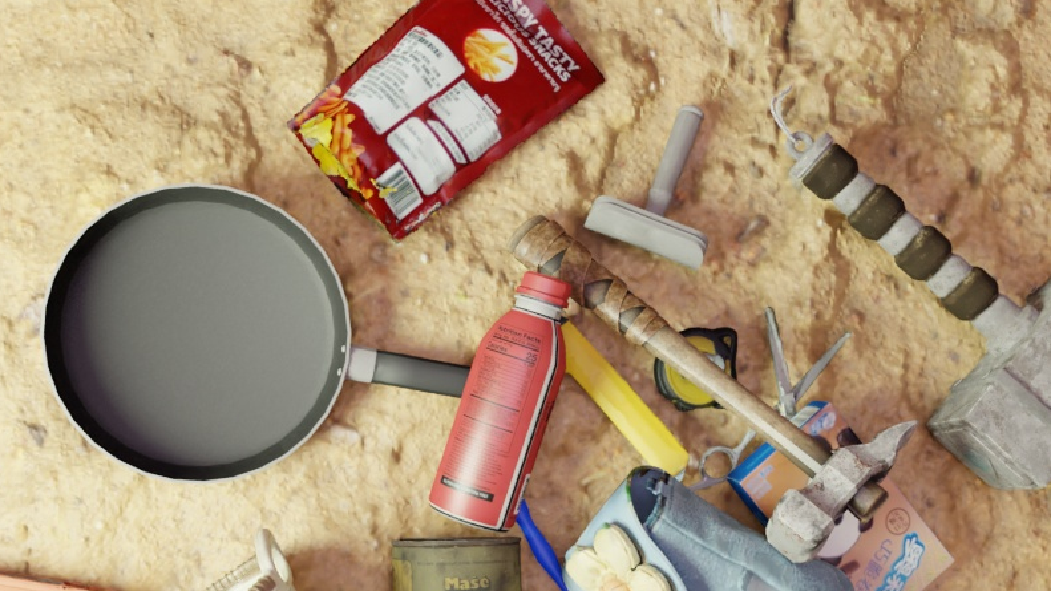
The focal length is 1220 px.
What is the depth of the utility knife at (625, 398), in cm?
87.5
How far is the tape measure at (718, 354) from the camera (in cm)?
87.9
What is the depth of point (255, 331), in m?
0.838
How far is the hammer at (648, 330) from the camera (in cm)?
83.6
